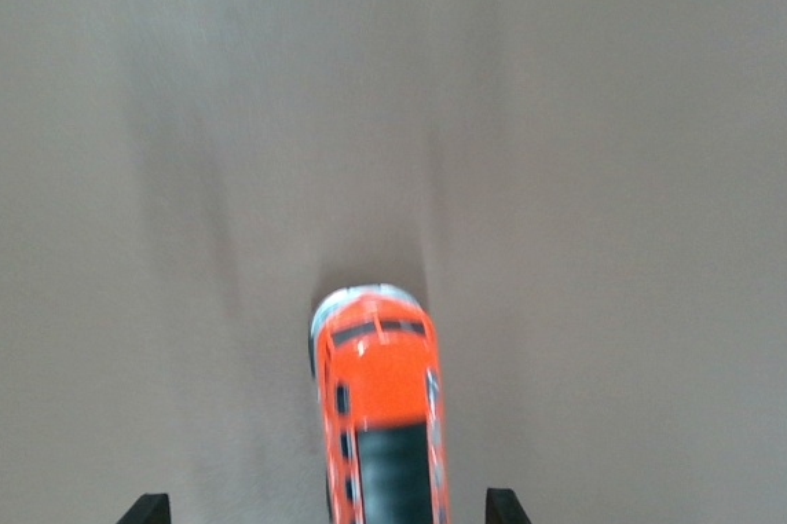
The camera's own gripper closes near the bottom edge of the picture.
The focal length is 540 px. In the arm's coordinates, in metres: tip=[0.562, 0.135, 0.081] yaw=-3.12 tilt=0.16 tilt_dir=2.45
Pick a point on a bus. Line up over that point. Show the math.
Bus: at (385, 466)
Where the gripper would land: (325, 443)
Gap right in the image ≈ 0.021 m
Gap up in the image ≈ -0.004 m
Image right, in the arm's axes = (cos(yaw), sin(yaw)) = (cos(-3.12), sin(-3.12)) = (-1.000, -0.022)
Image up, in the arm's axes = (-sin(yaw), cos(yaw)) = (0.022, -1.000)
Move = gap right * image right + gap up * image up = 0.021 * (-1.000, -0.022) + (-0.004) * (0.022, -1.000) = (-0.021, 0.004) m
New position = tip + move = (0.562, 0.135) + (-0.021, 0.004) = (0.541, 0.139) m
Distance to move = sqrt((-0.021)^2 + 0.004^2) = 0.021 m
Lined up before moving (within 0.02 m)? 0.021 >= 0.02, so no
